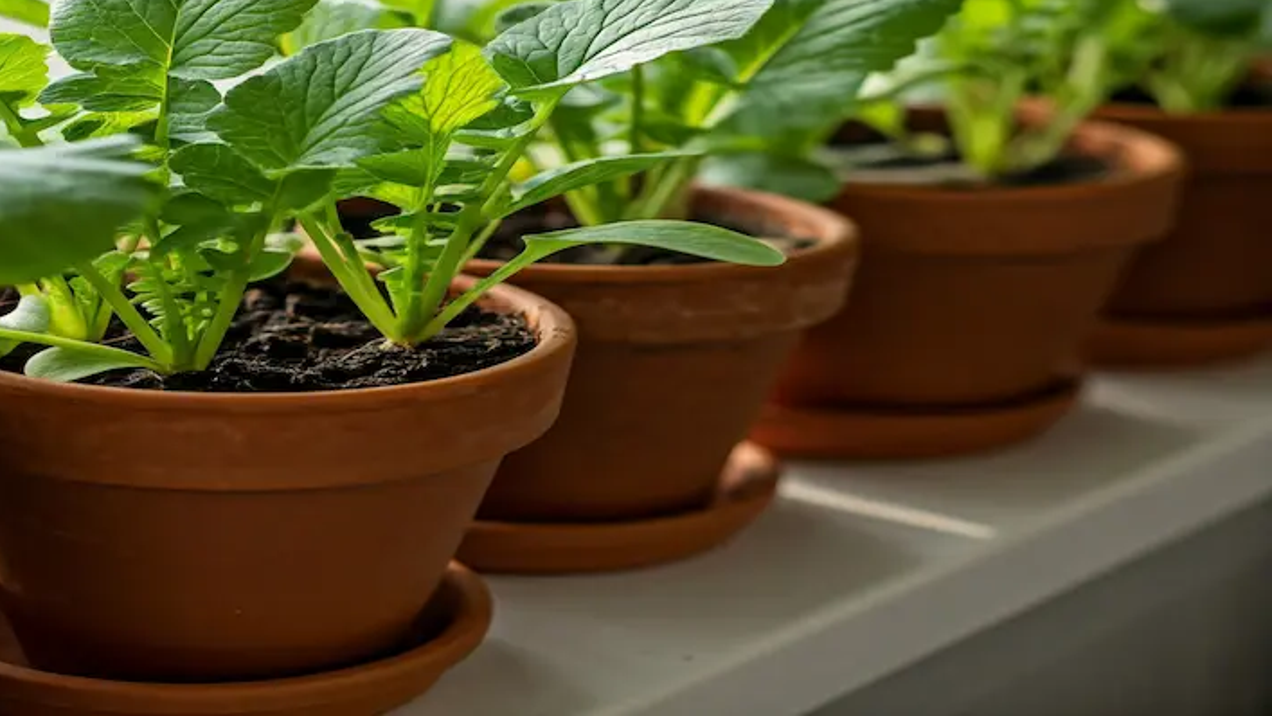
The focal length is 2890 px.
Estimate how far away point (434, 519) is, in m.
0.716
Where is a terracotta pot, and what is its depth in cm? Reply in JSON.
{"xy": [234, 511], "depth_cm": 68.3}
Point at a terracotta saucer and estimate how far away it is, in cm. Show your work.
Pixel: (911, 427)
Endpoints: (752, 438), (1076, 402)
Size in pixels = √((1076 − 752)² + (438 − 402)²) = 326 px
Real size ≈ 10.9 cm
Distance = focal length × real size / size in pixels = 2890 × 10.9 / 326 = 96.6 cm
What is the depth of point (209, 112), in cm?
69.0
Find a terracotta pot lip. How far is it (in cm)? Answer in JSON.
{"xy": [342, 398], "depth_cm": 67.4}
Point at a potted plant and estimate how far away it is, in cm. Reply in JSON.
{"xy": [666, 125], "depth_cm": 85.3}
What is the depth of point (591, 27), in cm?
70.8
